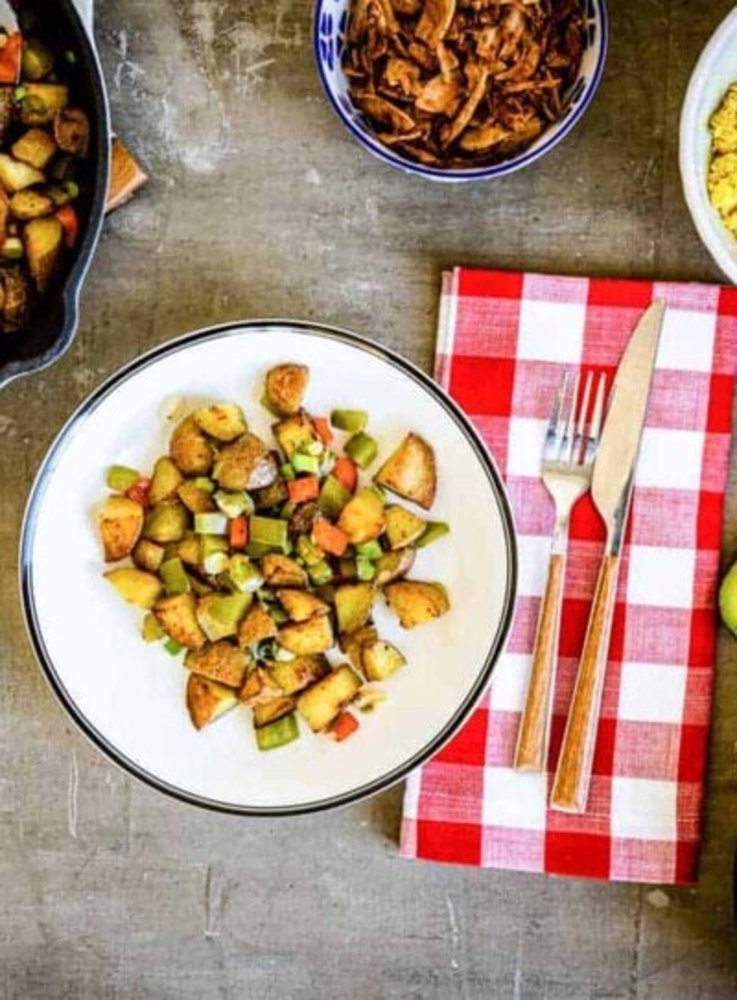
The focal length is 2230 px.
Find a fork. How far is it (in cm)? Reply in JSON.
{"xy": [566, 494], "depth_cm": 99.0}
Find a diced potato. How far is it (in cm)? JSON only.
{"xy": [411, 472], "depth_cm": 97.8}
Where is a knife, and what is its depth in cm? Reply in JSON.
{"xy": [607, 584], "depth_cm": 98.4}
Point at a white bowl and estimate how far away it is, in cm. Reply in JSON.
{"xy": [157, 680], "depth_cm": 100.6}
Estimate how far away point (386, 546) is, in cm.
98.6
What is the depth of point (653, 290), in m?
0.992
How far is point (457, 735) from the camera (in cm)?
100.4
